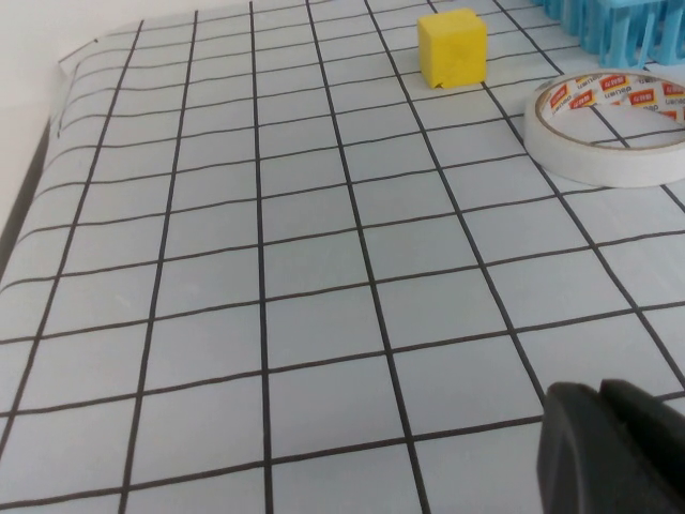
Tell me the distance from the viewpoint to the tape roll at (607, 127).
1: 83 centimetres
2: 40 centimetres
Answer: 2
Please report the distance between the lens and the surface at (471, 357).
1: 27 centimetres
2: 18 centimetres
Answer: 1
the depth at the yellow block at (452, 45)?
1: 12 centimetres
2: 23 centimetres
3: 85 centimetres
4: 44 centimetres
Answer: 4
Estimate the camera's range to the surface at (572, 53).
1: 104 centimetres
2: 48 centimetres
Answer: 2
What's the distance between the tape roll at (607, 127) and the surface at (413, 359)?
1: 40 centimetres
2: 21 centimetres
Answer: 2
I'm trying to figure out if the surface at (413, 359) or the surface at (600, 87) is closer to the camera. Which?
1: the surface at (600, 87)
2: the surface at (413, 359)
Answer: 2
